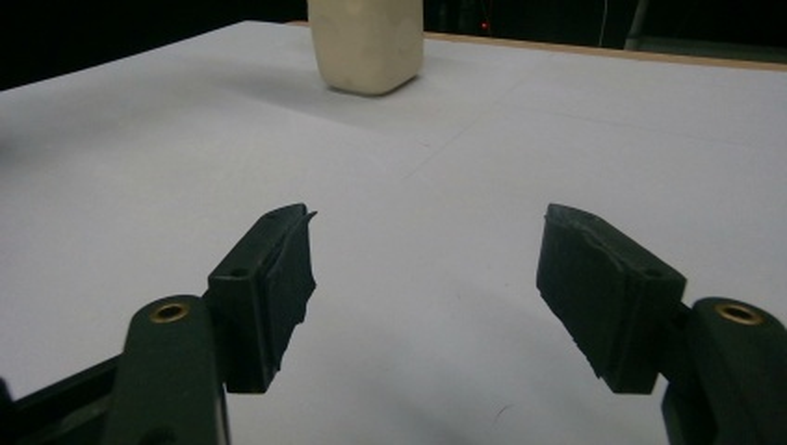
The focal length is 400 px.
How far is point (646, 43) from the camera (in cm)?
139.9
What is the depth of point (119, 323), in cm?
17.4
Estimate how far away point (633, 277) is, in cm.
7.2
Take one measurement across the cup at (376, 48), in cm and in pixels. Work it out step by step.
True size ≈ 9.5 cm
Edges: (314, 48), (422, 48)
Size in the image = 422 - 314 = 108 px
